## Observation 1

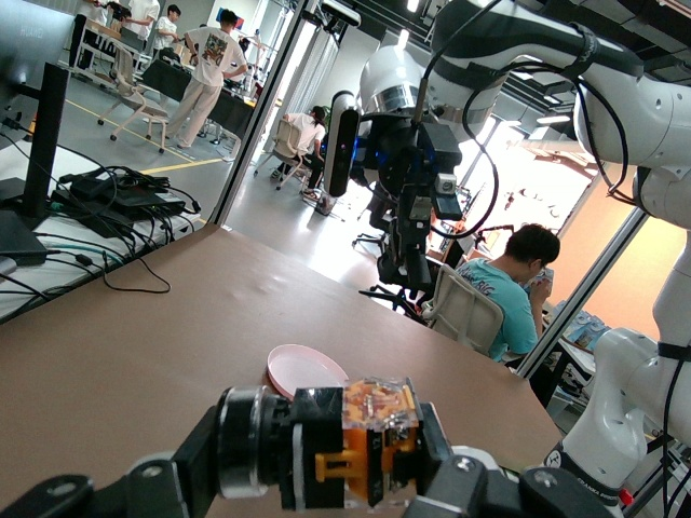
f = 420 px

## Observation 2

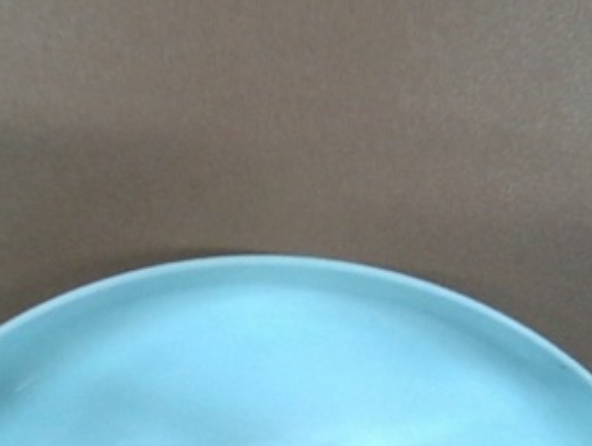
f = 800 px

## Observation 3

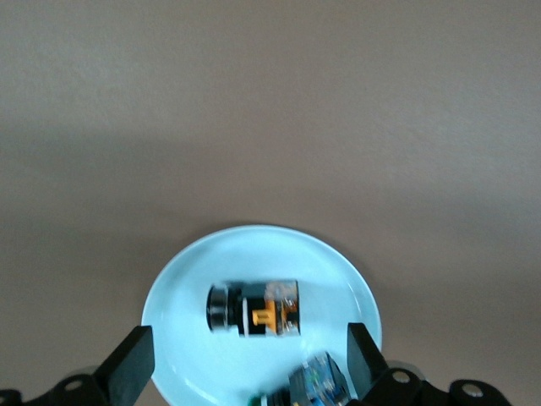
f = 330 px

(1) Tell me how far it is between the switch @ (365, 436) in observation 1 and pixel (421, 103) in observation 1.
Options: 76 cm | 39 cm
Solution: 39 cm
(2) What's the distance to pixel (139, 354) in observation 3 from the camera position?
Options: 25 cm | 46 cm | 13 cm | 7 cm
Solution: 13 cm
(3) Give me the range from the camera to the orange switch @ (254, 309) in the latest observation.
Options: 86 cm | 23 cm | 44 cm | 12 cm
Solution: 23 cm
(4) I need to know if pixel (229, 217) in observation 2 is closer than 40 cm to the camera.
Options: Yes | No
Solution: Yes
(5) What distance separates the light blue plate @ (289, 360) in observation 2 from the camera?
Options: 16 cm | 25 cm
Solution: 16 cm
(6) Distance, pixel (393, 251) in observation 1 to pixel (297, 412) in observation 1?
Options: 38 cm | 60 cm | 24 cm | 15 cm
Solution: 38 cm
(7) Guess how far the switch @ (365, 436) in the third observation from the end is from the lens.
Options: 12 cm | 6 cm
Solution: 12 cm
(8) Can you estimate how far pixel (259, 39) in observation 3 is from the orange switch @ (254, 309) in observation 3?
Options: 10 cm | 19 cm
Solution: 19 cm
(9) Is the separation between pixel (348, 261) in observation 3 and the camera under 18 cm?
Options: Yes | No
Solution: No
